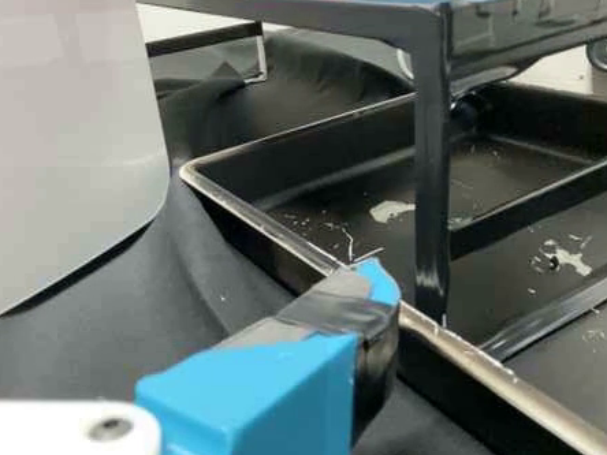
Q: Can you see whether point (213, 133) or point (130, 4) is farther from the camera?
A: point (213, 133)
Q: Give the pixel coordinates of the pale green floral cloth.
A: not in frame
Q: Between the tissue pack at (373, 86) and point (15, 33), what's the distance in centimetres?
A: not in this picture
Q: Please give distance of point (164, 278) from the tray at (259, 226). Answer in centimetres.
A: approx. 6.1 cm
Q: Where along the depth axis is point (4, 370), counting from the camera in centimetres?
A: approx. 28.4 cm
